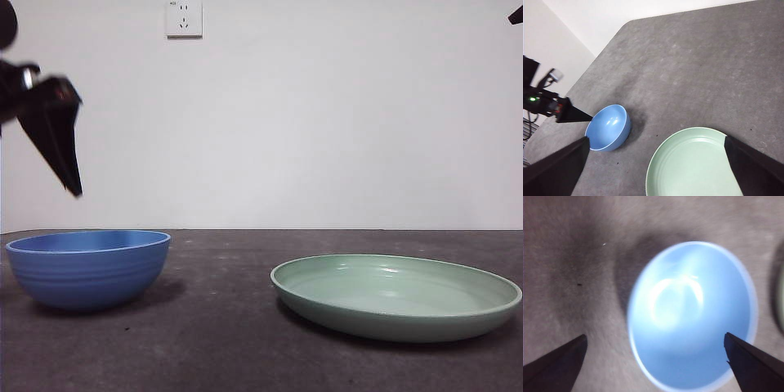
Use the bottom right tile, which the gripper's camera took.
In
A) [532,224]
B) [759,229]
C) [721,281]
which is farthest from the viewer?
[759,229]

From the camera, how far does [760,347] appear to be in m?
0.275

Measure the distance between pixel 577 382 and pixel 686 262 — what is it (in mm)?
164

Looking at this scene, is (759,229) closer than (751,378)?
No

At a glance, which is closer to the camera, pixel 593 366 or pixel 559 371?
pixel 559 371

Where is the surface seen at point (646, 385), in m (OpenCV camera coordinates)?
(-0.012, 0.104, 0.212)

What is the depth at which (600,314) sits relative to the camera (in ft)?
0.615

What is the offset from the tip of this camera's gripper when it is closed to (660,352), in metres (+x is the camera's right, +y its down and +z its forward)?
(0.003, 0.033, 0.076)

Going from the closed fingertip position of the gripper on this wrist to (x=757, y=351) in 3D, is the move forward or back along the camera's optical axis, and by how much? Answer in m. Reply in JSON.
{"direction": "back", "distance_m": 0.028}

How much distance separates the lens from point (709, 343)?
0.217 m

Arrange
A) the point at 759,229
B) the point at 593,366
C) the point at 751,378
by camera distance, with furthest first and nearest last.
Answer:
the point at 759,229 > the point at 593,366 > the point at 751,378

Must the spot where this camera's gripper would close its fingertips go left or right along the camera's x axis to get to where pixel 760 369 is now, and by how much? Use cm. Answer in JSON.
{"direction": "right", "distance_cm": 4.6}

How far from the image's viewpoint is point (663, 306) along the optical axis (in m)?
0.213

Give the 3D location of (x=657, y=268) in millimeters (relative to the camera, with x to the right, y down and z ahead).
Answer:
(1, -26, 185)

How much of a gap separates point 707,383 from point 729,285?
10.7 centimetres

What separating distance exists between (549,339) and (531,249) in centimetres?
8.2

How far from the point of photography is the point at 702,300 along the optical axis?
0.227m

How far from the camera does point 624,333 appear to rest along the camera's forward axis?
19.8 centimetres

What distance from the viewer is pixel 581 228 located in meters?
0.177

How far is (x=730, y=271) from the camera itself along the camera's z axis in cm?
19.9

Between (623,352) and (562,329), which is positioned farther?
(623,352)

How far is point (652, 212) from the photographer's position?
204 mm

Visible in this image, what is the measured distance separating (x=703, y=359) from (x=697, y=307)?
0.197ft

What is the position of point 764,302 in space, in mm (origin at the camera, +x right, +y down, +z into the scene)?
(158, 12, 273)

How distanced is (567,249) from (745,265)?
0.731ft

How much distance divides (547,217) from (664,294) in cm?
13.5

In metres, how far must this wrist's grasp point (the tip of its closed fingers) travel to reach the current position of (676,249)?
0.083
